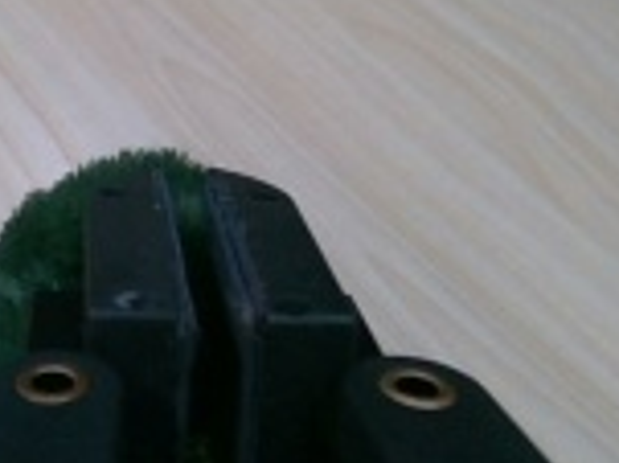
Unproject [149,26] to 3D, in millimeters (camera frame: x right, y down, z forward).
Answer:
(-58, -74, 317)

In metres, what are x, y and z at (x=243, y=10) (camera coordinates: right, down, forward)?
(-0.024, -0.082, 0.330)

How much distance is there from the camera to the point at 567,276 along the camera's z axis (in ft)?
0.953

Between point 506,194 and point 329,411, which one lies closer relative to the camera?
point 329,411

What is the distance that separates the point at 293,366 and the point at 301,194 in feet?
0.703

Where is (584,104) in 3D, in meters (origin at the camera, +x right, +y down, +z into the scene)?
(0.090, -0.044, 0.331)

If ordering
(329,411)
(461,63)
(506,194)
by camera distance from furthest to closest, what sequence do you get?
(461,63)
(506,194)
(329,411)

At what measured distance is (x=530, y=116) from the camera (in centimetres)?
32.3

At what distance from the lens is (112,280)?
0.255ft

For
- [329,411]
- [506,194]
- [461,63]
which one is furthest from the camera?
[461,63]

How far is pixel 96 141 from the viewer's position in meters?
0.285

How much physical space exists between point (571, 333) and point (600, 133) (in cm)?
8.0

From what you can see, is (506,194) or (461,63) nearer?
(506,194)

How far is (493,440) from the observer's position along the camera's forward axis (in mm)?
68

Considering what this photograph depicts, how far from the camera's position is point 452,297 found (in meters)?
0.278

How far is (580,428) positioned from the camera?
264 mm

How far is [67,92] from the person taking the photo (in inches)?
11.59

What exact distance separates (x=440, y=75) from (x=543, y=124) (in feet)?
0.121

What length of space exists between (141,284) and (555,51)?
0.292 metres

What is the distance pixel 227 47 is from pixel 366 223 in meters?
0.084

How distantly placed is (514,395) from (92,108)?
0.155 meters

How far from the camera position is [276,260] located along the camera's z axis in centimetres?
8.4
